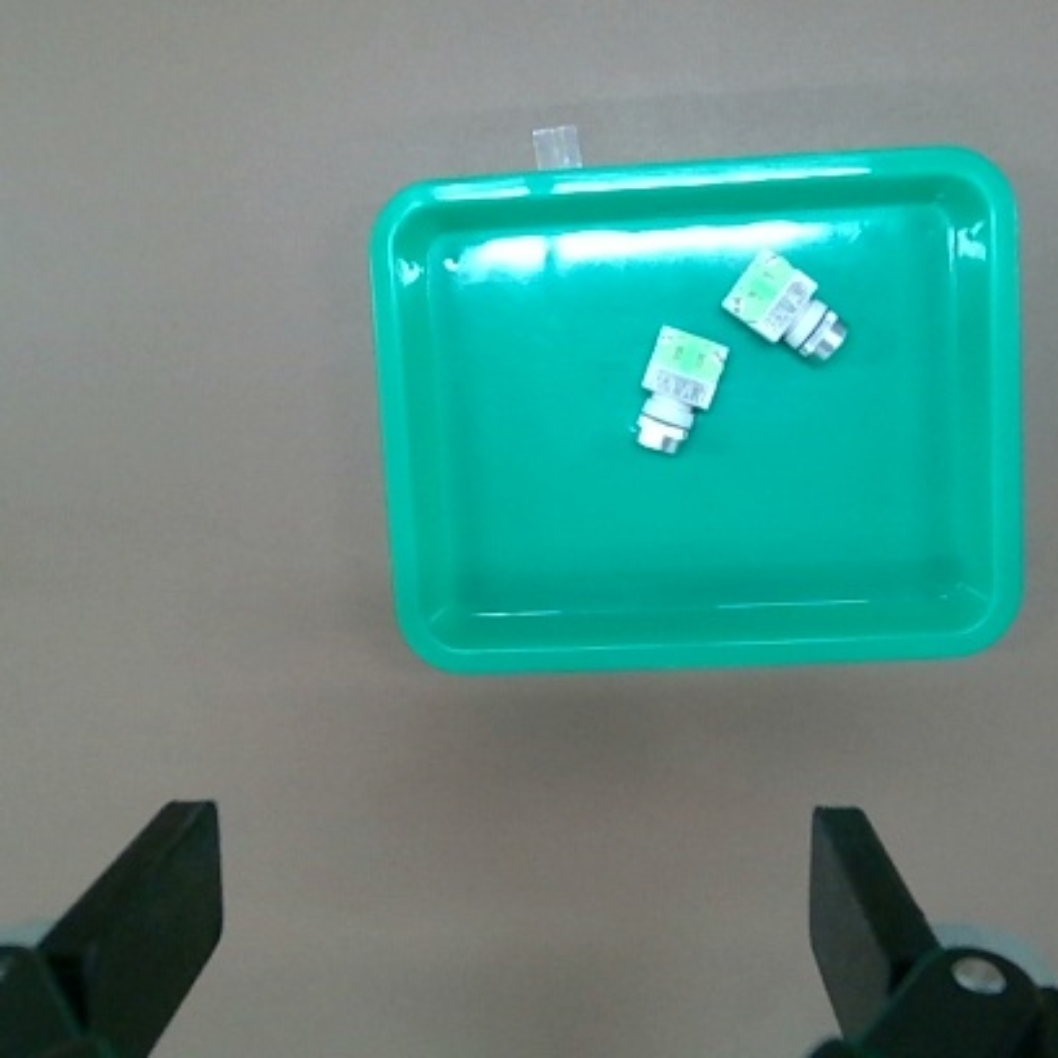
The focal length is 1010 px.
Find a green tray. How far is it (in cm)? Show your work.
Location: (834, 541)
Opposite edges: (380, 420), (1024, 402)
Apparent size = √((1024 − 380)² + (420 − 402)²) = 644 px
Real size ≈ 33.6 cm
Depth = focal length × real size ÷ apparent size = 1010 × 33.6 ÷ 644 = 52.7 cm
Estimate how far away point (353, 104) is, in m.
0.544
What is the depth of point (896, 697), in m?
0.568
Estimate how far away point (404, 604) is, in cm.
53.5
